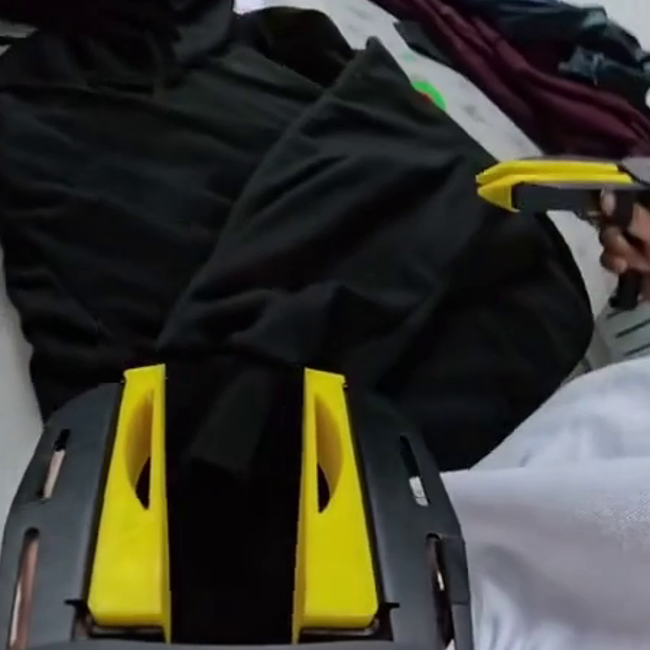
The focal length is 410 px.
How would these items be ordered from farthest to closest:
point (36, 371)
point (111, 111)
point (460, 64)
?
point (460, 64) > point (111, 111) > point (36, 371)

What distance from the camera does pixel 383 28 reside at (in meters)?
0.658

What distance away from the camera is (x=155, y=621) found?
0.051 metres

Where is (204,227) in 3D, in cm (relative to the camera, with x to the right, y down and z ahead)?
(-7.8, -6.7, 26.1)

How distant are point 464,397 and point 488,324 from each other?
86 millimetres

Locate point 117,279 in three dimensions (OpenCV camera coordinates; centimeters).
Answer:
(-11.8, -2.9, 21.4)

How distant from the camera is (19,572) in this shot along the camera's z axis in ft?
0.162

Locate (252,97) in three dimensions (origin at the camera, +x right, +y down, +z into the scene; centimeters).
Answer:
(-6.2, -22.5, 36.6)

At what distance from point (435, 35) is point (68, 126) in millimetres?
747

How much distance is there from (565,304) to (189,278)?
0.431 m

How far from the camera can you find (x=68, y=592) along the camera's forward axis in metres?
0.049

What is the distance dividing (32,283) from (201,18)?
37.9cm

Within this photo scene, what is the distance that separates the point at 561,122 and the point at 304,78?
553 mm

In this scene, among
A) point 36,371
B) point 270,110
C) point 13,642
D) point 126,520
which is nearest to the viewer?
point 13,642

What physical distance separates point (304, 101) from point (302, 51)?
83 mm

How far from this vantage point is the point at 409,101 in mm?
418

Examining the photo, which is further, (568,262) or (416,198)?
(568,262)

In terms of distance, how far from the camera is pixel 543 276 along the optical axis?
0.436 m

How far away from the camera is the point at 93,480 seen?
0.070 meters

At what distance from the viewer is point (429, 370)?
0.307 m

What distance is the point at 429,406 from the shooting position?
11.40 inches

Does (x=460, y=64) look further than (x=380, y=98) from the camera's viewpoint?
Yes
